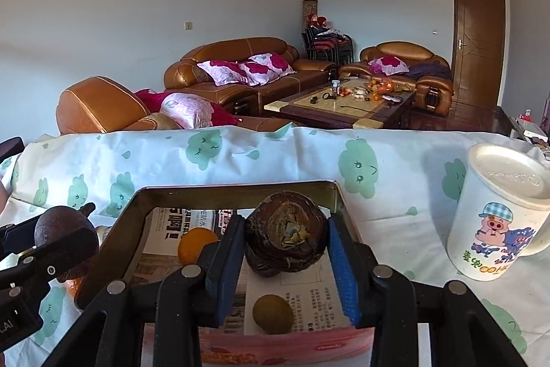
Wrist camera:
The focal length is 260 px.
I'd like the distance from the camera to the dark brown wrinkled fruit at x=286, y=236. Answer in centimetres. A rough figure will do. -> 11 cm
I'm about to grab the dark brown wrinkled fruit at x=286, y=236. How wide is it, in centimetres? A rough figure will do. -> 4 cm
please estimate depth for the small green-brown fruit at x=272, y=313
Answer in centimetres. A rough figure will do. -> 14 cm
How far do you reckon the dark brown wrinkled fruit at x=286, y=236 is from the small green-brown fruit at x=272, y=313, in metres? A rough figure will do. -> 0.08 m
